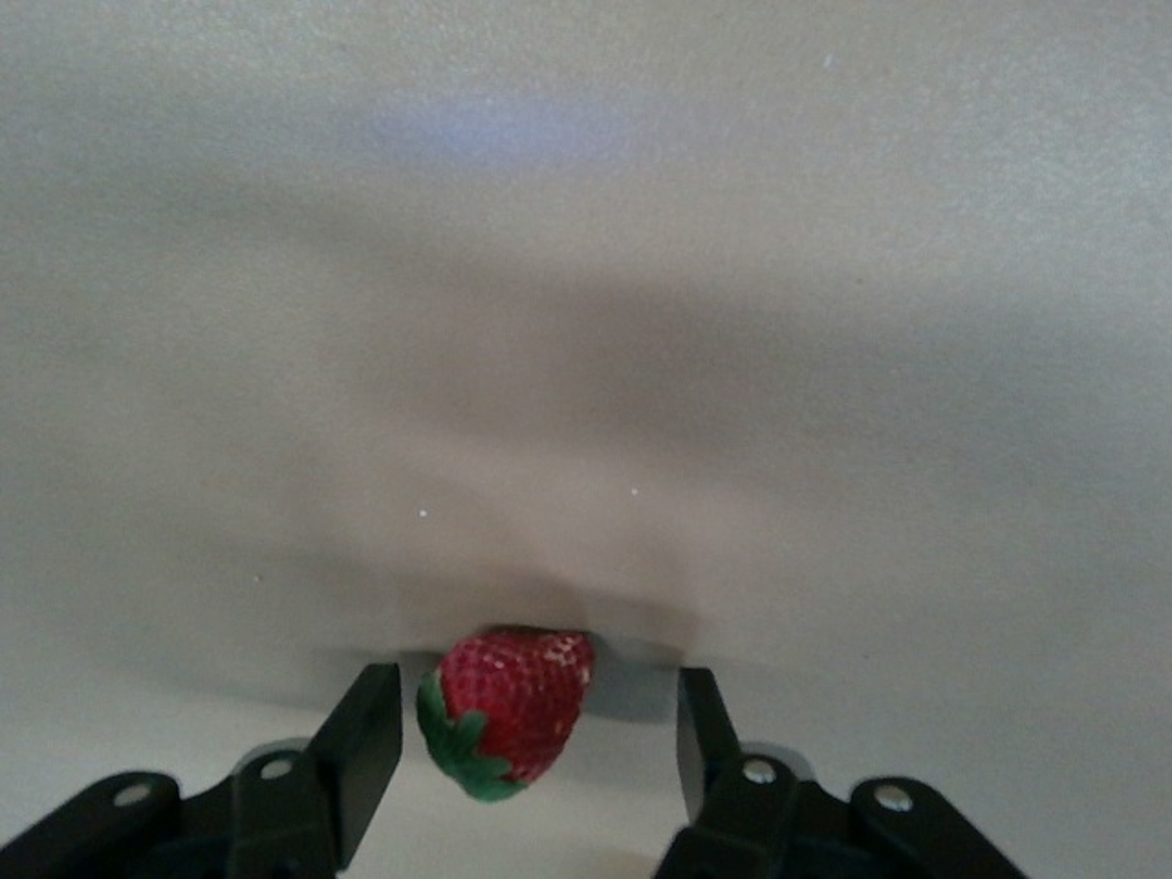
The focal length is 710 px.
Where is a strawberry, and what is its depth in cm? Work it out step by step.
Pixel: (499, 705)
Endpoints: (441, 767), (577, 631)
Span in pixels = √((577 − 441)² + (767 − 631)²) = 192 px
True span ≈ 3.7 cm
Depth = focal length × true span / span in pixels = 710 × 3.7 / 192 = 13.7 cm
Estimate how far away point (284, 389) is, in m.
0.135
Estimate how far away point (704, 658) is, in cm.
15.5
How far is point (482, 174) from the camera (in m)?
0.121
